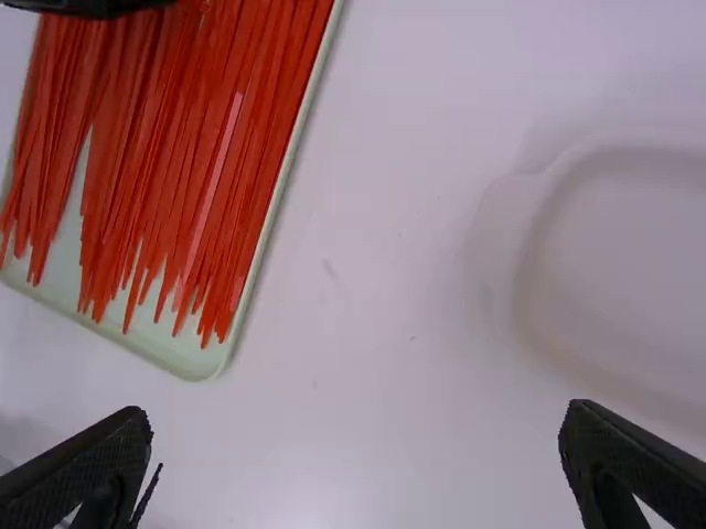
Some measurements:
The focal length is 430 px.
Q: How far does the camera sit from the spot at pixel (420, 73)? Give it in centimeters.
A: 28.3 centimeters
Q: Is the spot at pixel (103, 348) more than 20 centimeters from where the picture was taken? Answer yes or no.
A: Yes
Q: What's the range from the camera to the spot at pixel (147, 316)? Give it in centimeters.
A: 35.1 centimeters
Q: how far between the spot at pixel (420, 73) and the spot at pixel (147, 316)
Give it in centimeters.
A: 27.9 centimeters
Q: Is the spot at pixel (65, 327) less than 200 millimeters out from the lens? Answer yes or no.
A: No
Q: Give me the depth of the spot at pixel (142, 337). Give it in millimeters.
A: 354 millimeters
